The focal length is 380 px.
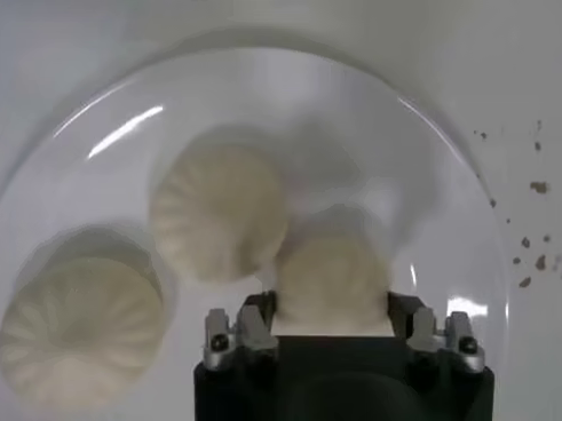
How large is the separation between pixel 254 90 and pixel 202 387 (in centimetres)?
15.9

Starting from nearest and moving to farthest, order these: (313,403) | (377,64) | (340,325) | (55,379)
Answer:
(313,403), (55,379), (340,325), (377,64)

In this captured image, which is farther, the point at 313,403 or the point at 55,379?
the point at 55,379

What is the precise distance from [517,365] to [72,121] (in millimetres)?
334

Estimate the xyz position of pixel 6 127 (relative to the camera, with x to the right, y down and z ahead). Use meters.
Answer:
(-0.162, -0.049, 0.236)

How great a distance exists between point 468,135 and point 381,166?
0.243 feet

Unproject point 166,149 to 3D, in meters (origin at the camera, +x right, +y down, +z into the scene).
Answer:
(-0.066, -0.036, 0.225)

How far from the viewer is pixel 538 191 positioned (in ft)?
0.848

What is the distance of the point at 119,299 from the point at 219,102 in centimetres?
12.1

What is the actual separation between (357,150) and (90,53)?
6.85 inches

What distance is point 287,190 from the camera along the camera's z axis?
240 mm

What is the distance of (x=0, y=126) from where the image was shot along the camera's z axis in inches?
9.29

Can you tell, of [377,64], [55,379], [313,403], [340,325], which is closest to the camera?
[313,403]

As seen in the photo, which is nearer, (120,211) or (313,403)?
(313,403)

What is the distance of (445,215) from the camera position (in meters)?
0.240

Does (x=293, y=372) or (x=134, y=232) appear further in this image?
(x=134, y=232)

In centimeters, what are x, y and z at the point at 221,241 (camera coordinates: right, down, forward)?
(-3.2, 1.7, 20.6)

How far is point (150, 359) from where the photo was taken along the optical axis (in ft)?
0.670

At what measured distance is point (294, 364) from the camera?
0.485 feet

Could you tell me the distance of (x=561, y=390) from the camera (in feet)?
0.870

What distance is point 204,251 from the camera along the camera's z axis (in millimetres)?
207

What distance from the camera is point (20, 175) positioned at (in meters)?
0.210

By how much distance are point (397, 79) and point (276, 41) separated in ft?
0.279
